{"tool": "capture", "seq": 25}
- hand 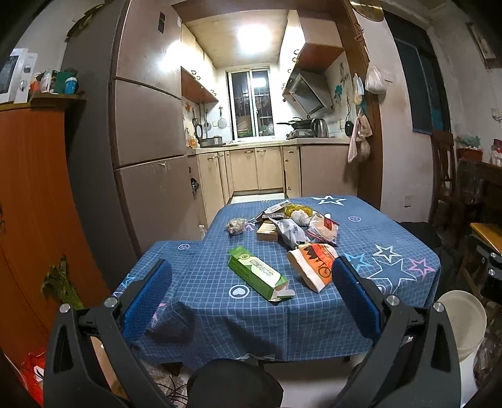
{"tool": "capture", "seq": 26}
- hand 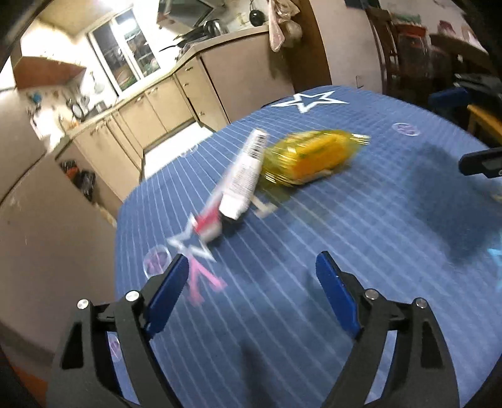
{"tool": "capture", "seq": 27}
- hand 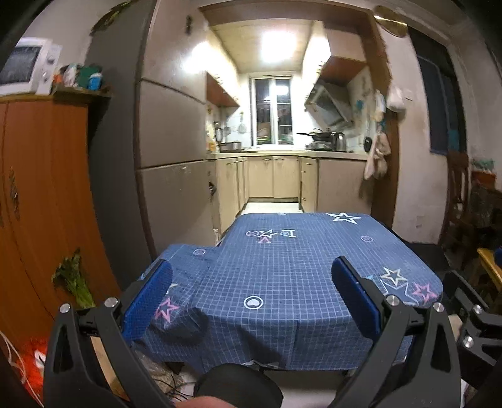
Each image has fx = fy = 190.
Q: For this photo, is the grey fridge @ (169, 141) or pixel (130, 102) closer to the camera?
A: Looking at the grey fridge @ (169, 141) and pixel (130, 102), what sits nearer the lens is pixel (130, 102).
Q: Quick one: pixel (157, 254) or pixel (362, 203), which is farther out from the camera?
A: Between pixel (362, 203) and pixel (157, 254), the object deeper in the scene is pixel (362, 203).
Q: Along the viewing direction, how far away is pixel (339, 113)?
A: The distance from the camera to pixel (339, 113) is 72 inches.
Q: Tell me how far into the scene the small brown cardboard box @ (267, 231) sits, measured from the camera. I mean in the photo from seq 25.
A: The z-distance from the camera to the small brown cardboard box @ (267, 231) is 19 inches.
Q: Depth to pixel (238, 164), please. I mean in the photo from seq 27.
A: Pixel (238, 164) has a depth from the camera of 92 inches.
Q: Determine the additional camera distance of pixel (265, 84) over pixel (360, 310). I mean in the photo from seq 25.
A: How much farther pixel (265, 84) is than pixel (360, 310) from the camera: 116 inches.
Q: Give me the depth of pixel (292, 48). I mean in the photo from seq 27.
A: Looking through the camera, pixel (292, 48) is about 79 inches away.
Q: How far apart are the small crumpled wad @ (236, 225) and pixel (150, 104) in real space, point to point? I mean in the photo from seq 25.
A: Taking depth into account, the small crumpled wad @ (236, 225) and pixel (150, 104) are 26 inches apart.
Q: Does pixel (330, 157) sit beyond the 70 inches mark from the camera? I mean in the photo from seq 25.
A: No.
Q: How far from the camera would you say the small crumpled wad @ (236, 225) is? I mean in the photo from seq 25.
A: The depth at the small crumpled wad @ (236, 225) is 21 inches.
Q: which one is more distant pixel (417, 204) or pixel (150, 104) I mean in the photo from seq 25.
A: Looking at pixel (417, 204) and pixel (150, 104), the one further back is pixel (417, 204).
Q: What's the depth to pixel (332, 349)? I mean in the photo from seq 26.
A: Pixel (332, 349) is at a depth of 4 inches.
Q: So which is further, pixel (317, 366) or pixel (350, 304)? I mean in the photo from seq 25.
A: Out of pixel (317, 366) and pixel (350, 304), the one further from the camera is pixel (317, 366).
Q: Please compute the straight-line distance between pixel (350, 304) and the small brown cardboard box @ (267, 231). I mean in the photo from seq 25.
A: The vector from pixel (350, 304) to the small brown cardboard box @ (267, 231) has a length of 16 inches.
